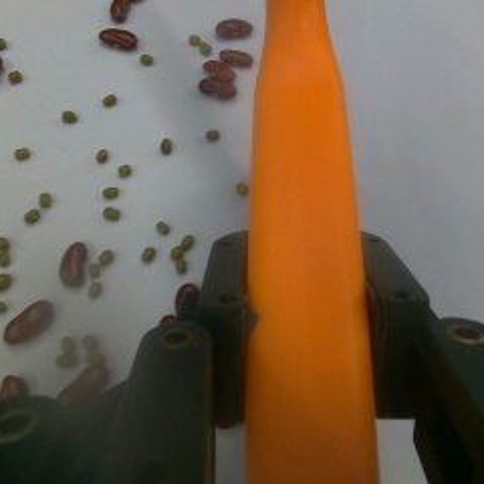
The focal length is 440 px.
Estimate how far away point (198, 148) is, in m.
0.168
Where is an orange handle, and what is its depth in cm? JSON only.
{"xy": [309, 386], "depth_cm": 7.4}
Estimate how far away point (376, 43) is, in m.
0.201
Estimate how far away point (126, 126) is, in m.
0.169
